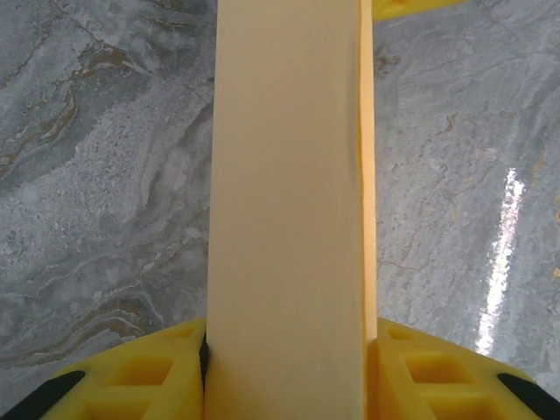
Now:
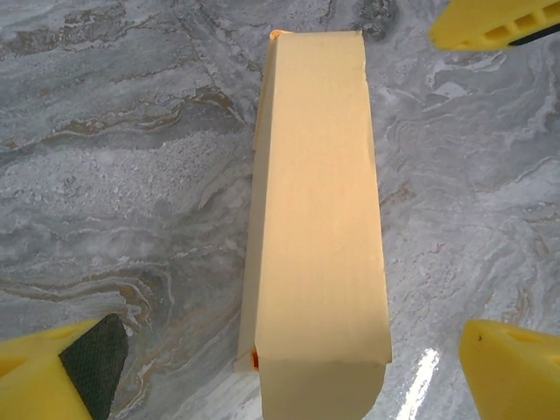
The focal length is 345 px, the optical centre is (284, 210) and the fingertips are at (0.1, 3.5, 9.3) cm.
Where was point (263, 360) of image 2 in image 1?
out of view
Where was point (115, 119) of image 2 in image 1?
[16, 145]
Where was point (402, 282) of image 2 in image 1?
[410, 191]
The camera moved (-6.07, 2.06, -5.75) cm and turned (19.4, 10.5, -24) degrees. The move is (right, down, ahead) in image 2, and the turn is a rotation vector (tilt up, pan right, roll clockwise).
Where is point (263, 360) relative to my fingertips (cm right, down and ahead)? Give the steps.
Same point in image 1: out of view, so can't triangulate
Estimated depth ≈ 10.3 cm
Right of the camera = (x - centre x) · depth / focal length = (263 - 284) · 10.3 / 345 = -0.6 cm
Down from the camera = (y - centre y) · depth / focal length = (360 - 210) · 10.3 / 345 = 4.5 cm
Offset = (right, down, depth) - fingertips = (-0.6, 4.5, 10.3) - (0.1, 3.5, 9.3) = (-0.7, 1.0, 1.0) cm
Between the fingers? maybe
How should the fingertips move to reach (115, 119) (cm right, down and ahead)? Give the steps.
Same point in image 1: (16, 145)
Lens distortion: small
Corrected for the turn = (16, 145) rotated by (-19.4, -10.5, 24) degrees = (-45, 131)
Disparity in x = -45 - 115 = -160 px
Pixels from centre = -45 - 284 = -329 px
Depth = (focal length · move right - pixels from centre · move ahead) / disparity = (345 · (-6.07) - (-329) · (-5.75)) / (-160) = (-2094.15 - 1891.75) / (-160) = -3985.9 / (-160) = 24.9 cm
Right of the camera ≈ -12.4 cm
Down from the camera ≈ -6.7 cm
Offset = (right, down, depth) - fingertips = (-12.4, -6.7, 24.9) - (0.1, 3.5, 9.3) = (-12.5, -10.2, 15.6) cm
Between the fingers? no
